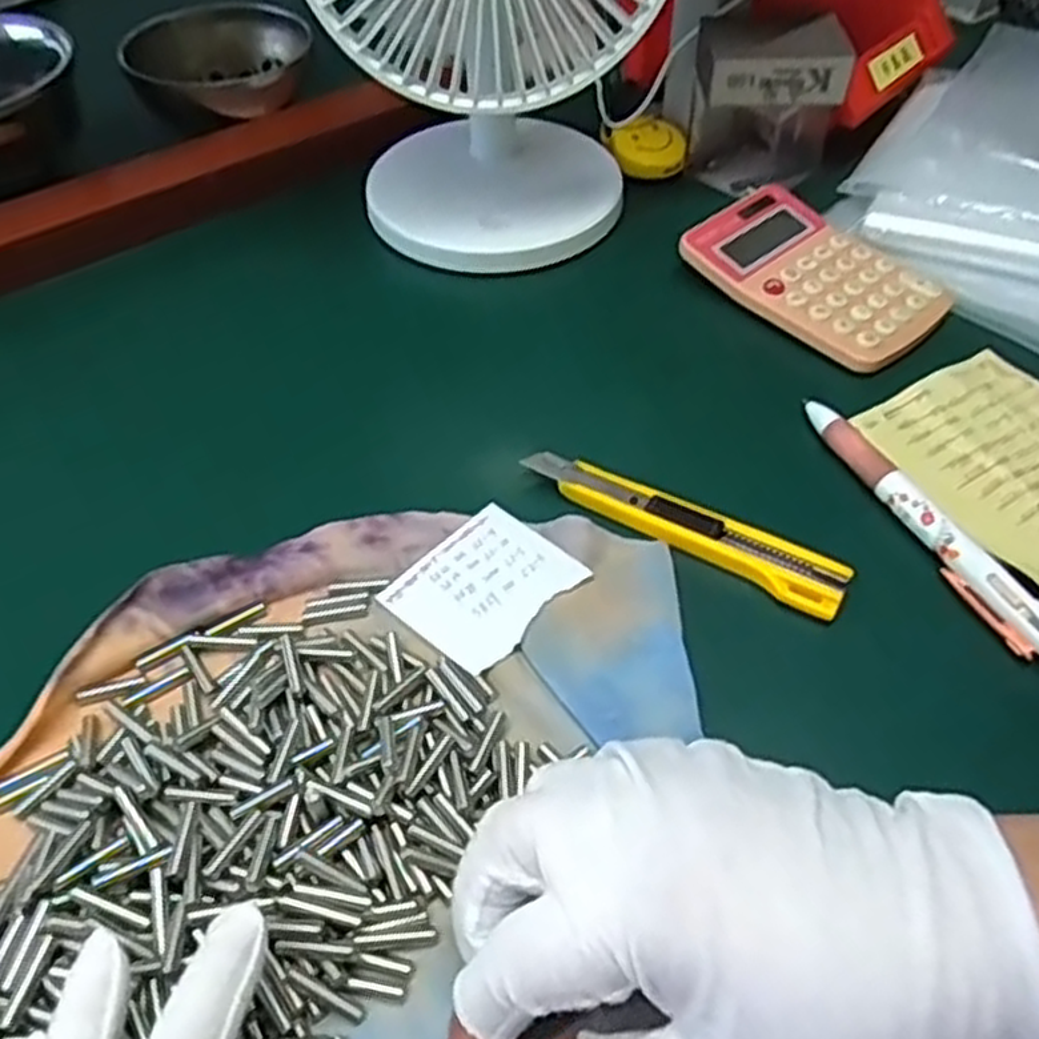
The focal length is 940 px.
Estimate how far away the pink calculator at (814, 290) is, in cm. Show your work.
Edges: (712, 214), (916, 346)
Actual size ≈ 11.6 cm
Apparent size = sqrt((916 - 712)^2 + (346 - 214)^2) = 243 px
Distance from the camera = focal length * actual size / apparent size = 940 * 11.6 / 243 = 44.9 cm
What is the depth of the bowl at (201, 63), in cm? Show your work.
Edges: (117, 59), (312, 45)
Actual size ≈ 11.5 cm
Apparent size = sqrt((312 - 117)^2 + (59 - 45)^2) = 196 px
Distance from the camera = focal length * actual size / apparent size = 940 * 11.5 / 196 = 55.2 cm
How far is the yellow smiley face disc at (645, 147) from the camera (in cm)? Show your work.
Edges: (604, 141), (687, 141)
Actual size ≈ 4.7 cm
Apparent size = 687 - 604 = 83 px
Distance from the camera = focal length * actual size / apparent size = 940 * 4.7 / 83 = 53.2 cm
